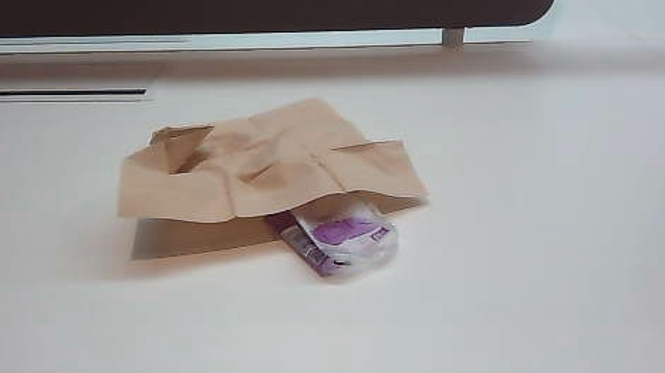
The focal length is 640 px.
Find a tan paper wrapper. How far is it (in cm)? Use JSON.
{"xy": [272, 162], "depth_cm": 43.2}
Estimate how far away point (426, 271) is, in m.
0.371
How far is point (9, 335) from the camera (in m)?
0.339
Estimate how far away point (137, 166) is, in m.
0.398
